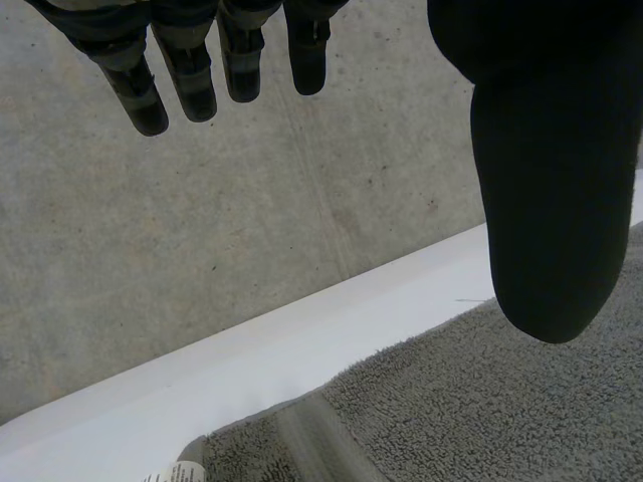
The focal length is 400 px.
Operator: What's the camera's distance to point (196, 183)? (in metres) A rough figure will do. Answer in a sentence.
Robot: In this image, the depth of point (196, 183) is roughly 0.62 meters.
Operator: What distance is there between point (196, 183) and point (180, 413)? (in metres) A rough figure will do. Answer in a sentence.
Robot: distance from point (196, 183) to point (180, 413) is roughly 0.35 meters
Operator: how far away is point (287, 127) from point (133, 462)
(in metres) A rough figure will do. Answer in a sentence.
Robot: The distance of point (133, 462) from point (287, 127) is about 0.52 meters.
